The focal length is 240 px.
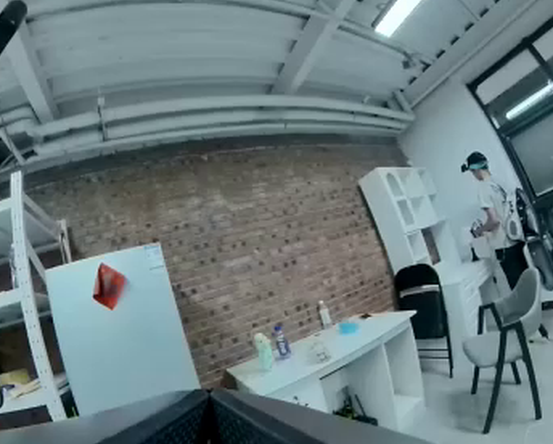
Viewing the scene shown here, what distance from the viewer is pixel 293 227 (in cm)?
204.9

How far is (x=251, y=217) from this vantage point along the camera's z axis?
1908 mm

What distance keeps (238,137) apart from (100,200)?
1291mm

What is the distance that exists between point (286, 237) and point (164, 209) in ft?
3.171

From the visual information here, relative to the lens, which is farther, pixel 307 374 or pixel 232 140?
pixel 232 140

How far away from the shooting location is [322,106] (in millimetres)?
2209

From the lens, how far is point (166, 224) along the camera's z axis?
5.222 ft

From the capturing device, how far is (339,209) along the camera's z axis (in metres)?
2.363

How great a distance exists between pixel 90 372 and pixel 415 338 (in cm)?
240.8

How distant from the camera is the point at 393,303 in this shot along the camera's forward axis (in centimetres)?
226.5

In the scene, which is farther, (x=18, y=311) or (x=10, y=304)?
(x=18, y=311)

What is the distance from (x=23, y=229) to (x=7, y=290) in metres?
0.828

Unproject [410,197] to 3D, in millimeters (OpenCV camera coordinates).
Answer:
(1332, -275, 2442)

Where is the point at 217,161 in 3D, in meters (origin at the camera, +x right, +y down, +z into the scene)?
(-0.463, -0.506, 1.982)

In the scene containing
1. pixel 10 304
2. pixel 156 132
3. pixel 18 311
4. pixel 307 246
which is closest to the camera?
pixel 10 304

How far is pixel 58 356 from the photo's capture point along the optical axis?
0.925m

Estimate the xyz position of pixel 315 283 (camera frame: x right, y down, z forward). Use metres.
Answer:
(0.325, 0.483, 1.944)

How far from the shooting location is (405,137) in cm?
327.8

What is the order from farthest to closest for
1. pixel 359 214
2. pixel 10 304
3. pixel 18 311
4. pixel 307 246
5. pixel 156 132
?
pixel 359 214 > pixel 307 246 > pixel 156 132 > pixel 18 311 > pixel 10 304

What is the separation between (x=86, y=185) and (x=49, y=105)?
0.624 metres

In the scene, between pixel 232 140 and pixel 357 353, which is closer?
pixel 357 353

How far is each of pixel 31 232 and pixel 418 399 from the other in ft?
8.924

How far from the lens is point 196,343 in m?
1.373
